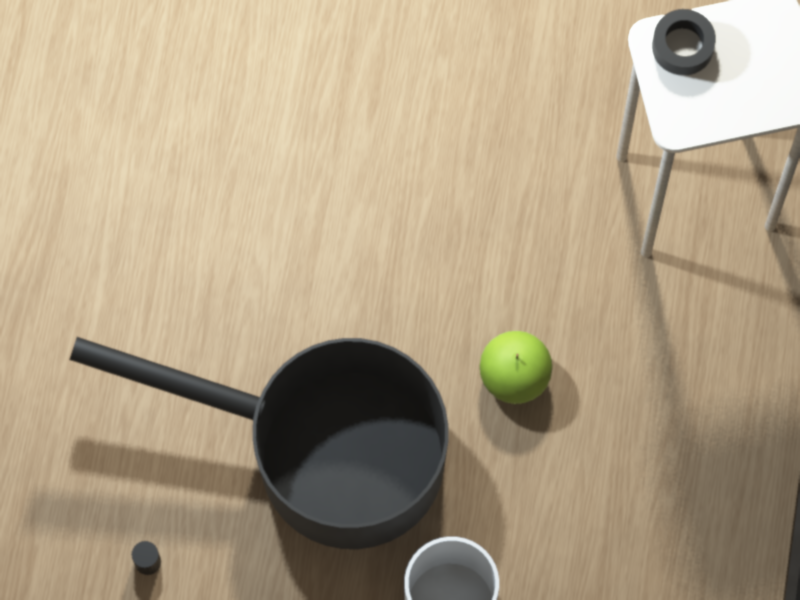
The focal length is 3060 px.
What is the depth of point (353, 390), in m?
2.75
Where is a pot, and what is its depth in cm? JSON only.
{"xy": [327, 434], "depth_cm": 273.6}
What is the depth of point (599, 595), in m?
2.69
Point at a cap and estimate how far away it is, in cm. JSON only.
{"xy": [146, 558], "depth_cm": 267.4}
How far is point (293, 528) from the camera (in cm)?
271.3
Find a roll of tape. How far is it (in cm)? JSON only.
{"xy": [689, 23], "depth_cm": 252.1}
